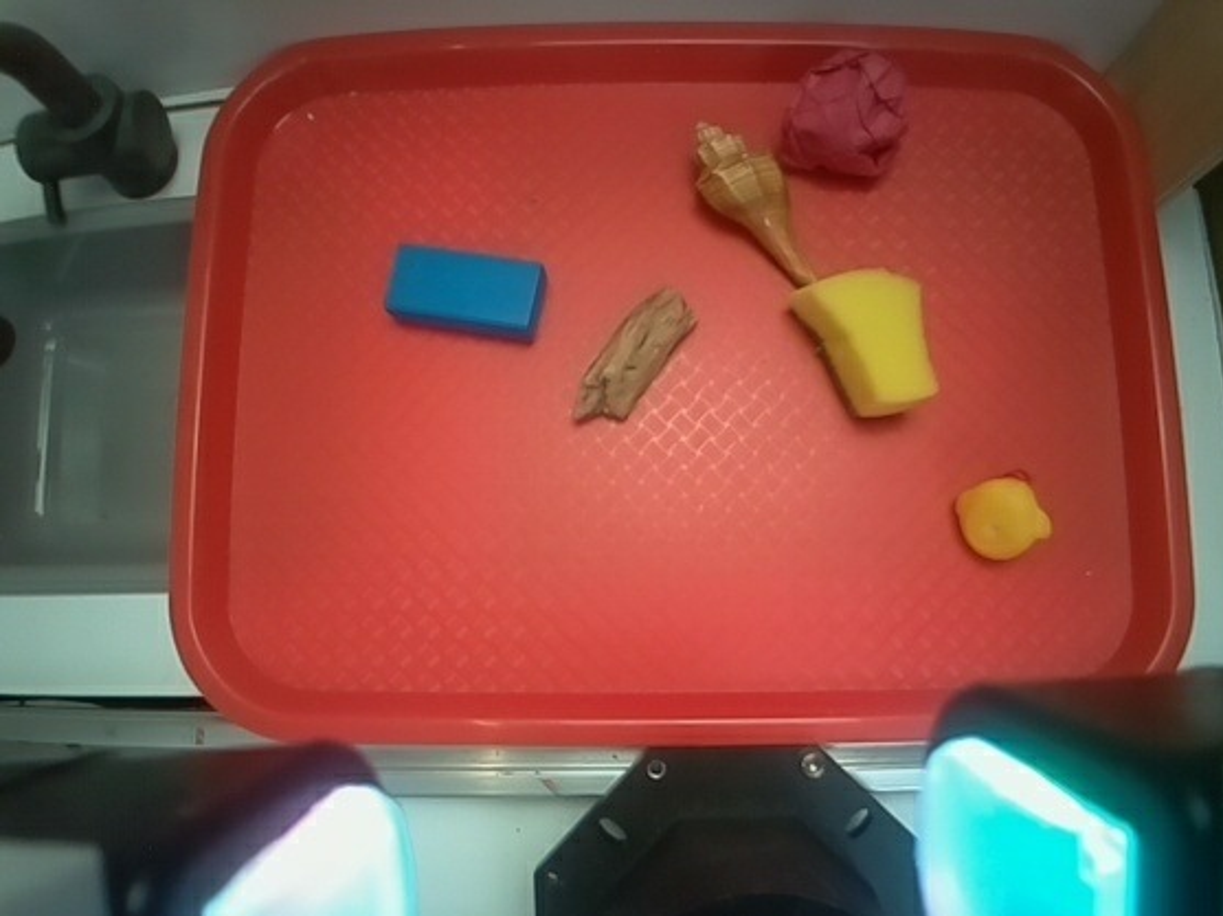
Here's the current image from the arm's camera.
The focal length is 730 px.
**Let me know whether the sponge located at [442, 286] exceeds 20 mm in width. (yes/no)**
yes

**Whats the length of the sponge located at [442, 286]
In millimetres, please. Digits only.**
63

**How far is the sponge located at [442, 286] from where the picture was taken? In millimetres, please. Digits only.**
294

